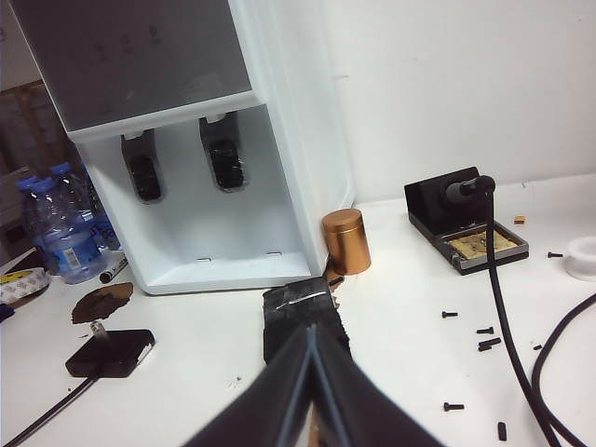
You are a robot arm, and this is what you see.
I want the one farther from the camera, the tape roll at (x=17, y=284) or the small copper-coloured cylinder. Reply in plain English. Seen from the camera, of the tape roll at (x=17, y=284) and the small copper-coloured cylinder the further one is the tape roll.
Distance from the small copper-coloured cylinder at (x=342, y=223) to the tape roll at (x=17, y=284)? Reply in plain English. From the tape roll at (x=17, y=284) to the small copper-coloured cylinder at (x=342, y=223) it is 19.4in.
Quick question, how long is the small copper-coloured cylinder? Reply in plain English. End to end, the small copper-coloured cylinder spans about 2.9in.
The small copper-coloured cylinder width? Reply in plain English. The estimated width of the small copper-coloured cylinder is 1.7in.
